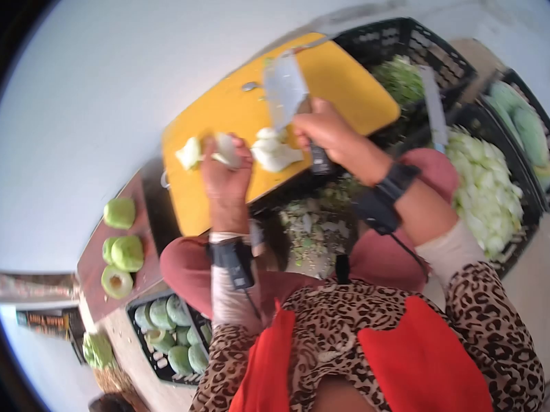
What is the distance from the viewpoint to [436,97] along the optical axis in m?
0.375

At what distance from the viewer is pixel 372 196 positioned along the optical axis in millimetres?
239

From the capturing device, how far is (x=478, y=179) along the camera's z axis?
348 mm

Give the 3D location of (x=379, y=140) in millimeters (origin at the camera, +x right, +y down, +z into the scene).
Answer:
(309, -200, 557)

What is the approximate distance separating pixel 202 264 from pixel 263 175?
0.706 feet

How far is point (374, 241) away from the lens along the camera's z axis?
357mm

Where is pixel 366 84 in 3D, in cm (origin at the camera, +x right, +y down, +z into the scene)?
(19.0, -27.2, 37.7)

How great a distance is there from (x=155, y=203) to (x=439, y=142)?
102.7cm

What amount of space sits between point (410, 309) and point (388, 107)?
1.246 ft

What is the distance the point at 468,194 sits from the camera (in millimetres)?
359

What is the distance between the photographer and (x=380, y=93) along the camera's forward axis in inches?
14.45

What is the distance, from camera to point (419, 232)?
23.6cm

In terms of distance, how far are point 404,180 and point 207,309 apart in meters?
0.384

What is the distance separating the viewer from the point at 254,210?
27.88 inches

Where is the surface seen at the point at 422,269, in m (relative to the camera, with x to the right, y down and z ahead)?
(0.256, 0.113, 0.292)

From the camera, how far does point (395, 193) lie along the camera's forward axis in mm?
235

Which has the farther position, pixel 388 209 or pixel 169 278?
pixel 169 278

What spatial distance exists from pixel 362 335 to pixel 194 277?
0.280 metres

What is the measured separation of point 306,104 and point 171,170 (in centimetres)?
43.6
